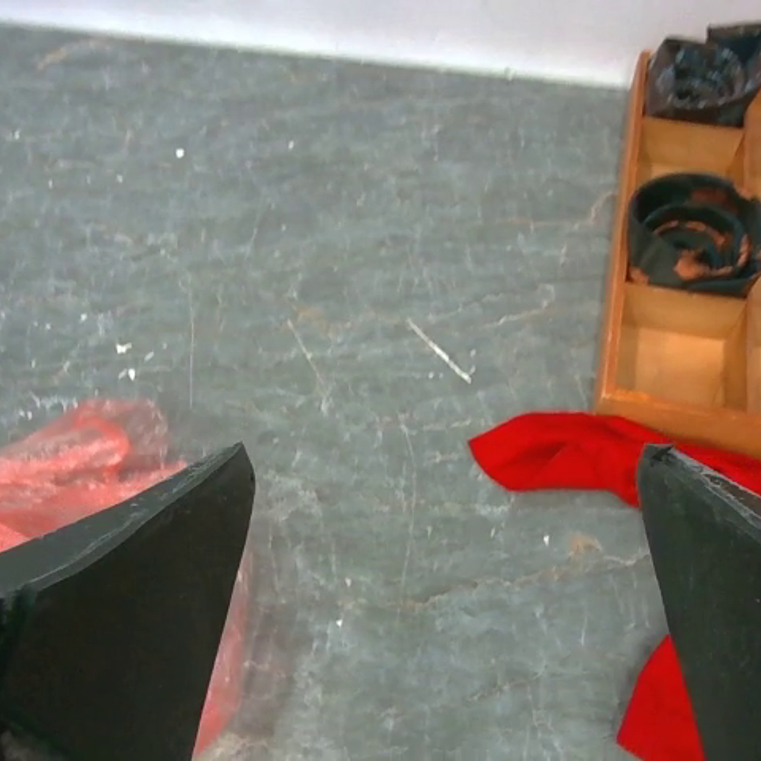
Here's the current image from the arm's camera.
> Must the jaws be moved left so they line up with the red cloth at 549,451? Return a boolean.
False
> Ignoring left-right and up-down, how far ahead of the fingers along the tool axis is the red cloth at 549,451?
About 159 millimeters
